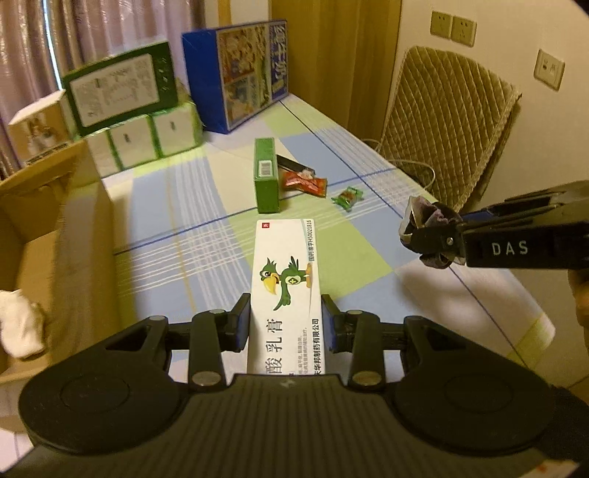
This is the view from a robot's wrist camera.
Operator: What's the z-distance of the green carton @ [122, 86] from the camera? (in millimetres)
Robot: 358 millimetres
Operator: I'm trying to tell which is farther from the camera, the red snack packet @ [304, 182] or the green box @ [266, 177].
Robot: the red snack packet
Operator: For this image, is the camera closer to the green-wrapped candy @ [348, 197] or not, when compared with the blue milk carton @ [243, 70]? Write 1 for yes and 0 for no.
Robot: 1
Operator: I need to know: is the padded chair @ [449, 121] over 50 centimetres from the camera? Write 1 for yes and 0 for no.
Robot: 1
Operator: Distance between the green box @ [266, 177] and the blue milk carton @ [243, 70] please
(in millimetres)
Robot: 318 millimetres
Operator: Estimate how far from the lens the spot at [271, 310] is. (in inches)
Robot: 5.5 inches
